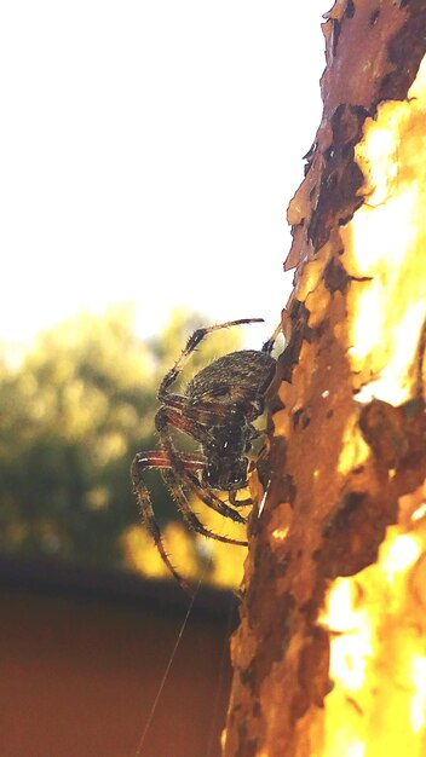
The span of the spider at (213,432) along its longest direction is 1.4 inches.
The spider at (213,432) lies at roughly 5.7 inches from the camera.
